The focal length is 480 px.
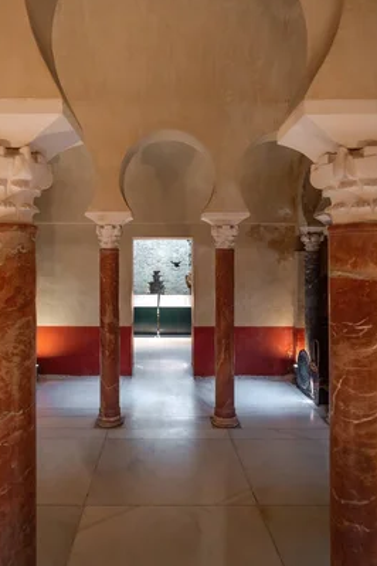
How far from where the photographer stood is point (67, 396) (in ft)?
31.1

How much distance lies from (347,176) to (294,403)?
7.30m

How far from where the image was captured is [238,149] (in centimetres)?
705

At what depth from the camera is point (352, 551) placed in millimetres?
2702

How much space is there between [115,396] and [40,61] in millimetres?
6197

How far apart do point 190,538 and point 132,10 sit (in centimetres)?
607

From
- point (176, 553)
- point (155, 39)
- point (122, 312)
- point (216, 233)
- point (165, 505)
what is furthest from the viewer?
point (122, 312)

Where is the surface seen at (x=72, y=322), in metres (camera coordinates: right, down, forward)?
(-2.68, 0.92, 11.07)

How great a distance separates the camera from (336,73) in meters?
2.49

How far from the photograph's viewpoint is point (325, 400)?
9.19m

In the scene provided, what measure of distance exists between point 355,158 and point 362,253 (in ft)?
1.69

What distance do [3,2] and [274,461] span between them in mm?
6001

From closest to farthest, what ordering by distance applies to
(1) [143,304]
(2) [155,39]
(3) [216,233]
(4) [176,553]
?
(4) [176,553], (2) [155,39], (3) [216,233], (1) [143,304]

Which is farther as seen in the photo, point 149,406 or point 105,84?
point 149,406

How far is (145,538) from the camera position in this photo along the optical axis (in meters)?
4.70

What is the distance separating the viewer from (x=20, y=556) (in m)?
2.63

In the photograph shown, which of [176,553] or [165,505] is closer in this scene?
[176,553]

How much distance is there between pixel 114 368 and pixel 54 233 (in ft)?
15.0

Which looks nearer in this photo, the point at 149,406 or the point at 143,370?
the point at 149,406

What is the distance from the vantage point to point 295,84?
682 centimetres

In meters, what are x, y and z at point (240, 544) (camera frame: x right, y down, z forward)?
(0.48, 2.45, 4.65)

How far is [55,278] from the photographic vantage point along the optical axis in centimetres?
1105

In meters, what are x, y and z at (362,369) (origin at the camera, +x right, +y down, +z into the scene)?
(0.93, 0.47, 2.71)
